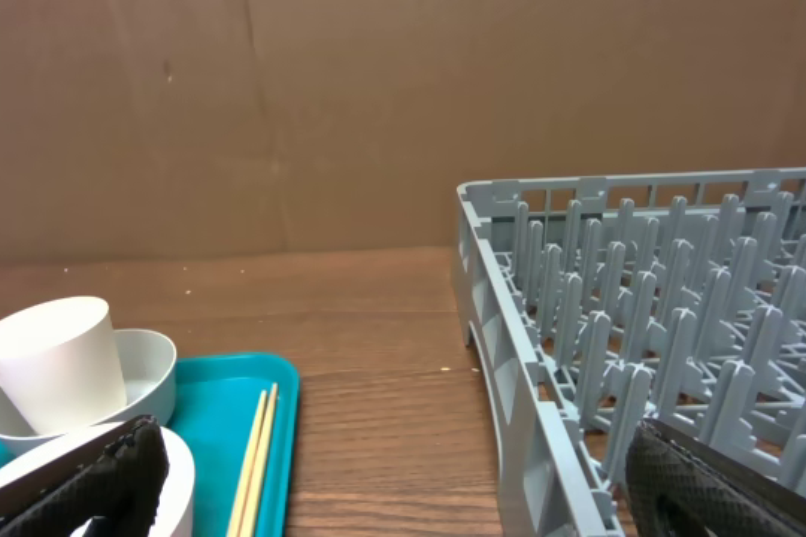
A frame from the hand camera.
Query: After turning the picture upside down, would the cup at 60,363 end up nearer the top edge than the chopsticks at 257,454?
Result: No.
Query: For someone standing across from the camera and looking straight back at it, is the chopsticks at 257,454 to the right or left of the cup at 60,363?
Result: Left.
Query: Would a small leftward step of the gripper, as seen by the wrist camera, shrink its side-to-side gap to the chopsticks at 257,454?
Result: Yes.
